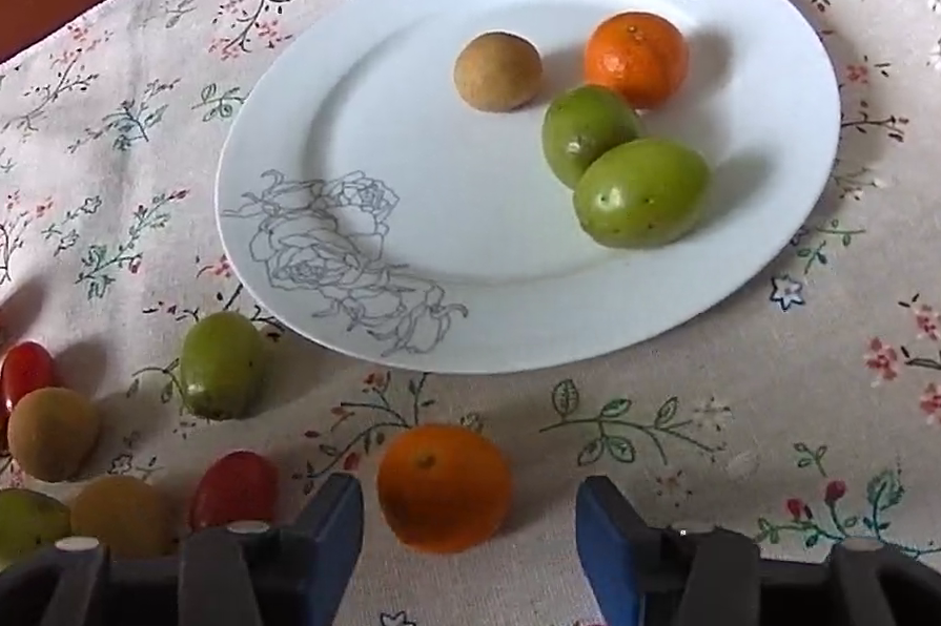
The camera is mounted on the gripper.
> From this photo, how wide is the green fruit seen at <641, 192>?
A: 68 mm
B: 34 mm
B
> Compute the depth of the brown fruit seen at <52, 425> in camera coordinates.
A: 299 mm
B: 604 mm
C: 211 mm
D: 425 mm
C
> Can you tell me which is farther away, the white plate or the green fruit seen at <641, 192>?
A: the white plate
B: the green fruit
A
